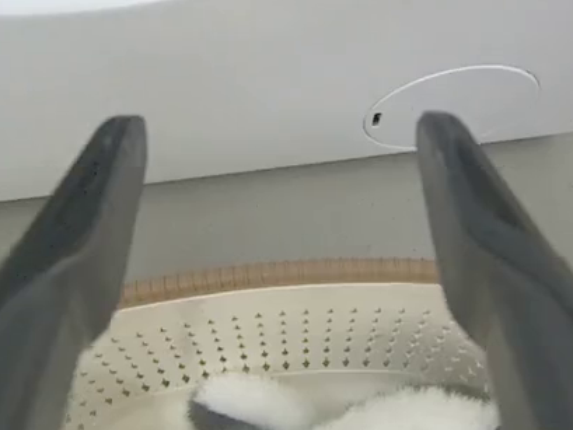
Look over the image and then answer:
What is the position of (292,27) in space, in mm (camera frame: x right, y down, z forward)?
(2, -94, 335)

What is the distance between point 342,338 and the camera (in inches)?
15.62

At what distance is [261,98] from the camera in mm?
398

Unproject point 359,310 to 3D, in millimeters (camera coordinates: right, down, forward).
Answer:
(37, 48, 368)

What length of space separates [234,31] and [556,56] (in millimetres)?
196

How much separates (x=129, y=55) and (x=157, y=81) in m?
0.029

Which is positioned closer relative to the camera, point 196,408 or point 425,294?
point 425,294

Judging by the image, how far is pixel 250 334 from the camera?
0.391 m

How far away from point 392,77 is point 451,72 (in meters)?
0.035

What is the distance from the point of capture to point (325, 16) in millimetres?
329

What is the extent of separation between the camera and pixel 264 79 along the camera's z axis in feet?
1.237

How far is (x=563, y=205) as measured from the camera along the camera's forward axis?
1.689ft

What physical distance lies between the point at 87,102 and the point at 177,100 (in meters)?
0.050

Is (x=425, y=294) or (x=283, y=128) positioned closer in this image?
(x=425, y=294)

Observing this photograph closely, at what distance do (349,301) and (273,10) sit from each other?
0.495 feet

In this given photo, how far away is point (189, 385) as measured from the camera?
45.9cm

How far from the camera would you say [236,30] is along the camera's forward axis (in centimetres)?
33.2

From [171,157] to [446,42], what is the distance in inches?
7.71

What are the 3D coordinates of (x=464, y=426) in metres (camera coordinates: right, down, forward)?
(0.084, 0.100, 0.349)

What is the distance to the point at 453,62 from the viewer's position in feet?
1.263
